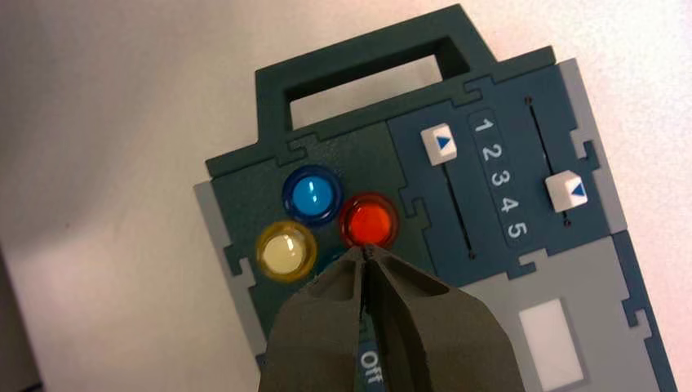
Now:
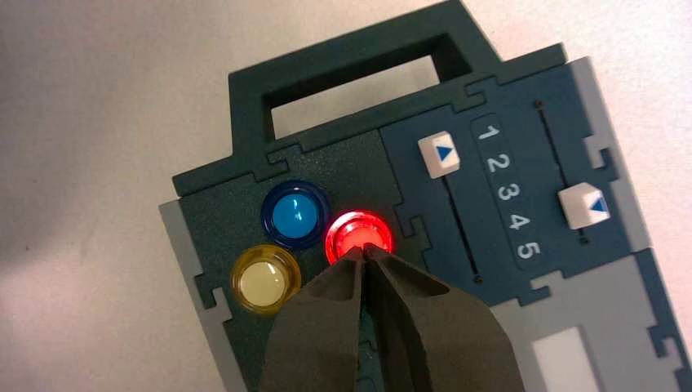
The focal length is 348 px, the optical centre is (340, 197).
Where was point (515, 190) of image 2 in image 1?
[506, 177]
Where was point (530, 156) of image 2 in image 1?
[521, 146]
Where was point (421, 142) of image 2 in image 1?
[423, 133]
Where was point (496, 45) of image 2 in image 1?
[494, 46]
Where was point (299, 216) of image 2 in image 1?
[315, 197]
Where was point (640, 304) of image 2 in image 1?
[615, 279]
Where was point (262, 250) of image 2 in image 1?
[283, 225]
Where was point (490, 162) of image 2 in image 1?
[484, 151]
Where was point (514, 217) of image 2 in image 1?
[505, 201]
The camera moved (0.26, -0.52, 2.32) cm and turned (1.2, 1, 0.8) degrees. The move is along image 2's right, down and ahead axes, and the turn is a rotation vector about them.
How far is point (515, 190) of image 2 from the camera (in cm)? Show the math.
Same point in image 1: (506, 177)
Lens distortion: small
With the camera's turn undone = (506, 177) rotated by (-1.2, -1, -0.8) degrees = (498, 182)
Disparity in x = 498 − 515 = -17 px
Pixels from centre = 498 − 340 = 158 px
Depth = (focal length × move right − pixels from centre × move ahead) ÷ disparity = (348 × 0.26 − 158 × 2.32) ÷ (-17) = (90.48 − 366.56) ÷ (-17) = -276.08 ÷ (-17) = 16.2 cm
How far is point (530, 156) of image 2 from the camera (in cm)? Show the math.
Same point in image 1: (521, 146)
Lens distortion: small
With the camera's turn undone = (521, 146) rotated by (-1.2, -1, -0.8) degrees = (512, 151)
Disparity in x = 512 − 530 = -18 px
Pixels from centre = 512 − 340 = 172 px
Depth = (focal length × move right − pixels from centre × move ahead) ÷ disparity = (348 × 0.26 − 172 × 2.32) ÷ (-18) = (90.48 − 399.04) ÷ (-18) = -308.56 ÷ (-18) = 17.1 cm
